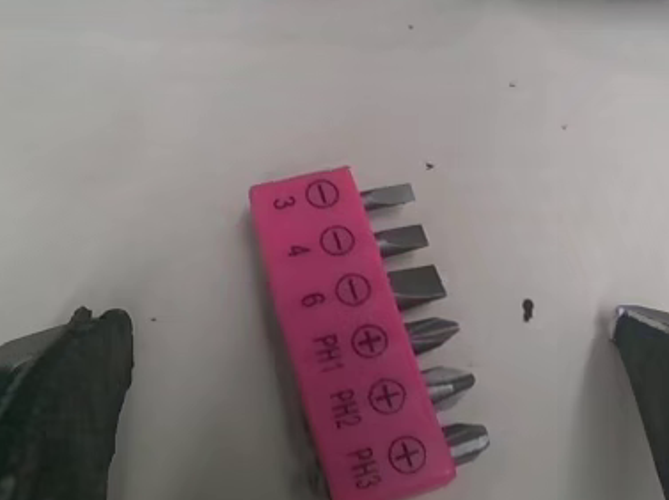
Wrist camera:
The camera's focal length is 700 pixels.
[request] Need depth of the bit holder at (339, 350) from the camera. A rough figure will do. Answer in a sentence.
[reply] From where the picture was taken, the bit holder at (339, 350) is about 9 centimetres away.
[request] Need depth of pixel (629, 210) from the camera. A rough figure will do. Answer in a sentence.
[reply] From where the picture was taken, pixel (629, 210) is about 11 centimetres away.
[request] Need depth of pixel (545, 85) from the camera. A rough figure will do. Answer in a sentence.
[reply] From where the picture was taken, pixel (545, 85) is about 12 centimetres away.
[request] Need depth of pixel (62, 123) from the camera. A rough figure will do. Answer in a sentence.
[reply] From where the picture was taken, pixel (62, 123) is about 12 centimetres away.
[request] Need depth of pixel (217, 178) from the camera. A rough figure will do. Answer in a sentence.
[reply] From where the picture was taken, pixel (217, 178) is about 11 centimetres away.
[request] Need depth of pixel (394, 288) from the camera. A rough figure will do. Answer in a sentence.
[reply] From where the picture was taken, pixel (394, 288) is about 10 centimetres away.
